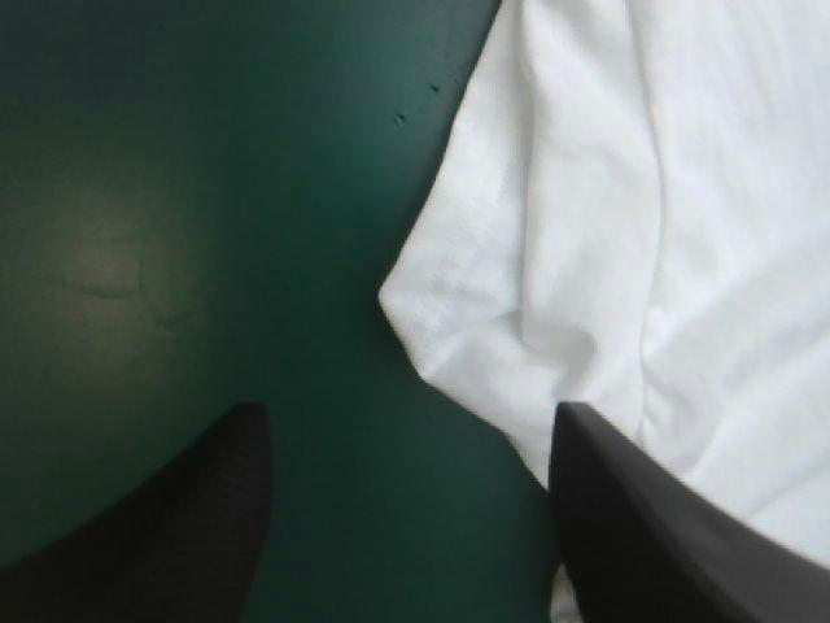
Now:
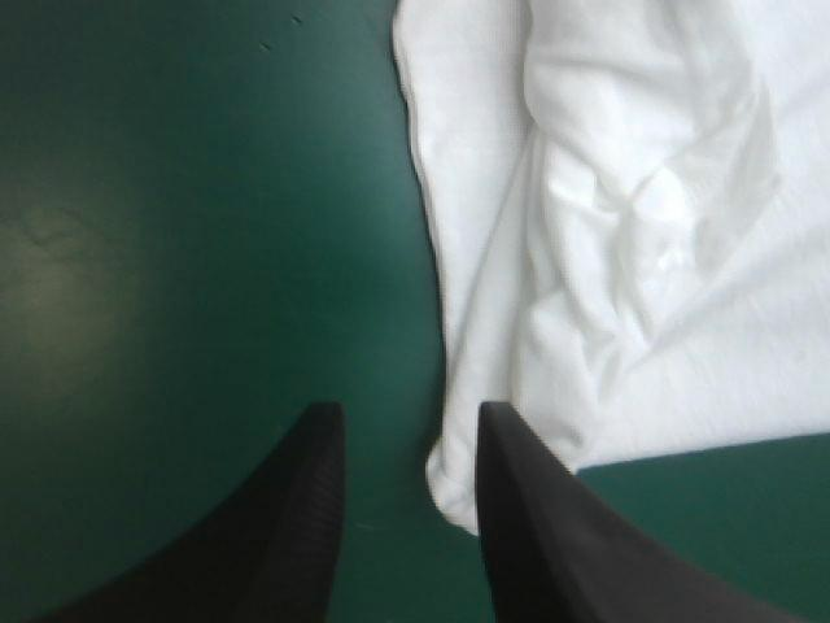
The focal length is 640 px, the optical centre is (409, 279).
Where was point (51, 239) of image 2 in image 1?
[182, 322]
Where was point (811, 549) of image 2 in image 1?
out of view
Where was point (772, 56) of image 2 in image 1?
out of view
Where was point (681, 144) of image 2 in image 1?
out of view
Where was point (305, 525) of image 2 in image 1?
on the gripper
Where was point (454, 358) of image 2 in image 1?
hidden
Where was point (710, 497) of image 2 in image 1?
out of view
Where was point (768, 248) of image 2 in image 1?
out of view
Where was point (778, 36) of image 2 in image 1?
out of view
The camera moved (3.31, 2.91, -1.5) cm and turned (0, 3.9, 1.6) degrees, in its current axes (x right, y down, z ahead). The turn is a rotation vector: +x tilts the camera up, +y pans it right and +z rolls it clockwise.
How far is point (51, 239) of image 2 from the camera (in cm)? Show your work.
In image 1: (182, 322)
Lens distortion: small
Without the rotation = (182, 322) rotated by (0, -3.9, -1.6) degrees = (133, 330)
Shift in y = 330 - 239 = 91 px
Pixels from centre = 330 - 279 = 51 px
Depth = (focal length * move down - pixels from centre * move ahead) / shift = (640 * 2.91 - 51 * (-1.5)) / 91 = (1862.4 - (-76.5)) / 91 = 1938.9 / 91 = 21.3 cm
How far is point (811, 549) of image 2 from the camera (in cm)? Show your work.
In image 1: out of view, so can't triangulate
Depth: about 26.3 cm
